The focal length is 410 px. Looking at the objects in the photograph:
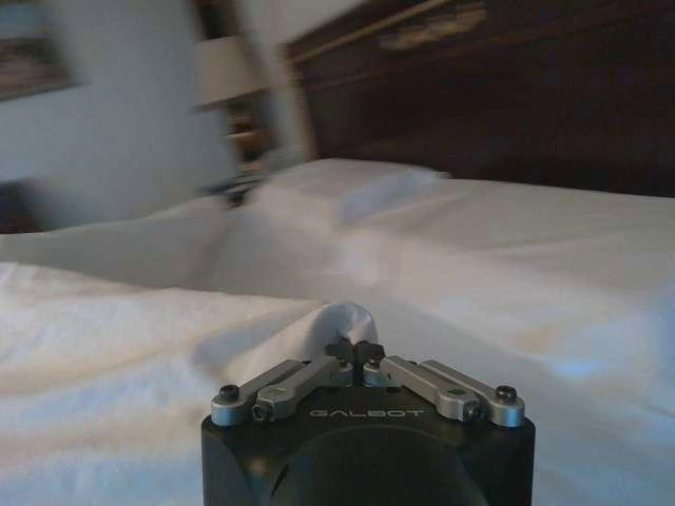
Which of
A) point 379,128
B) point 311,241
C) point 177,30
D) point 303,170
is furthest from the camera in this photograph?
point 177,30

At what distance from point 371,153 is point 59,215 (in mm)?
2743

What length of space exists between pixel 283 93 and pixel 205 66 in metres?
0.432

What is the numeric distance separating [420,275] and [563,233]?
243 millimetres

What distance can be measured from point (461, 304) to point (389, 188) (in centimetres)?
66.7

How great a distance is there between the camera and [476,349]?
2.015 feet

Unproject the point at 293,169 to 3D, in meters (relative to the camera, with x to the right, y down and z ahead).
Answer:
(-0.169, -0.372, 1.789)

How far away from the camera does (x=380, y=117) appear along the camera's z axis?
1.482 metres

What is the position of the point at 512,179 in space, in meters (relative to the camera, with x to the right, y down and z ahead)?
(0.467, -0.197, 1.076)

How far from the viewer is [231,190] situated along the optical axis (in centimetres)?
218.1

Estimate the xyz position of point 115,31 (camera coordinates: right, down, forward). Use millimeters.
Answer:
(-1615, -1667, 3045)

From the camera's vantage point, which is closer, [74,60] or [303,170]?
[303,170]

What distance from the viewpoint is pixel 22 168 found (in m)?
2.991

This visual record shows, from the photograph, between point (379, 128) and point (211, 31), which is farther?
point (211, 31)

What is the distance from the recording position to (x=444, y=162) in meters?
1.279

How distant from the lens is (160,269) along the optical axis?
3.495 feet

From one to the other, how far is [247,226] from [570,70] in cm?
109.8

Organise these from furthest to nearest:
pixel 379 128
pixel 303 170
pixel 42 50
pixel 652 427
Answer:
pixel 42 50 → pixel 303 170 → pixel 379 128 → pixel 652 427

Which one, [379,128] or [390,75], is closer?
[390,75]

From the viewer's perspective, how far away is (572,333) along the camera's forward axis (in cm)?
51.2

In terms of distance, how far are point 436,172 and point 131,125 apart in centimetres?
281.4

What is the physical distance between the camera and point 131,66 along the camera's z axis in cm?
314.6

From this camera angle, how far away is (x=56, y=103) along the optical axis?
299.2 centimetres
